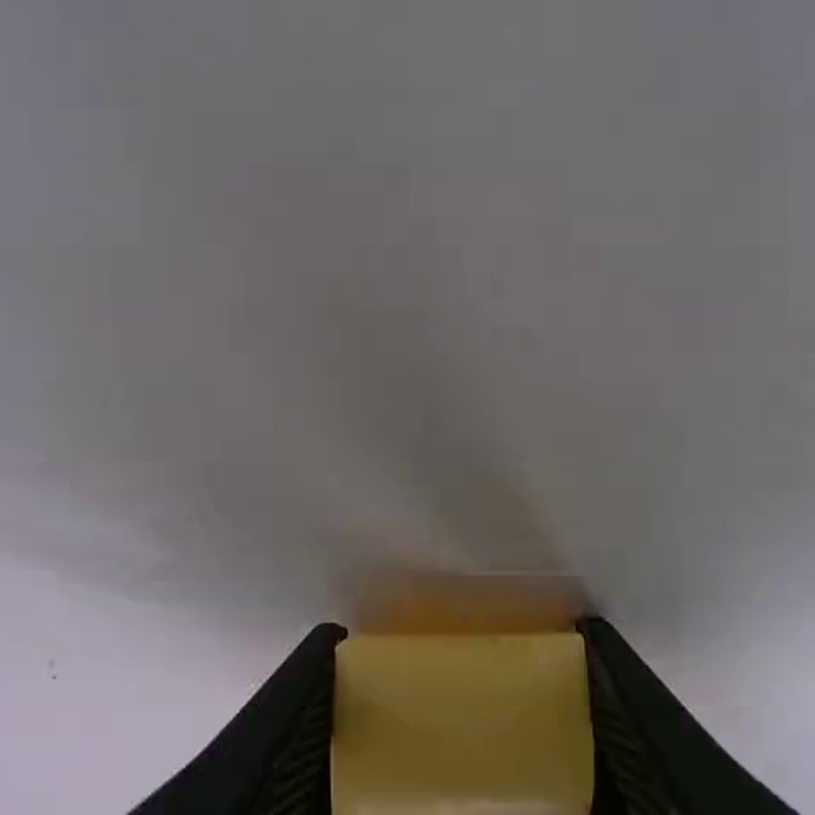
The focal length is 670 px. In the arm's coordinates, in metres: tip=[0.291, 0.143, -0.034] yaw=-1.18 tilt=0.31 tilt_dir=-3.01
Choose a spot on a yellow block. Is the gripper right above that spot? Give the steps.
Yellow block: pixel (464, 732)
Going straight down, the gripper lands at: (473, 619)
Gap right in the picture ~ 0.001 m
Gap up in the picture ~ 0.008 m (measured in the arm's xy plane; from this camera angle, the point appears below the landing spot)
Picture right, in the arm's axes = (cos(yaw), sin(yaw)) = (cos(-1.18), sin(-1.18)) = (0.381, -0.925)
Picture up, in the arm's axes = (-sin(yaw), cos(yaw)) = (0.925, 0.381)
Move = gap right * picture right + gap up * picture up = 0.001 * (0.381, -0.925) + 0.008 * (0.925, 0.381) = (0.008, 0.002) m
Target = tip + move = (0.291, 0.143) + (0.008, 0.002) = (0.299, 0.145) m
Distance to move = sqrt(0.008**2 + 0.002**2) = 0.008 m
Lined up (within 0.02 m)? 0.008 < 0.02, so yes
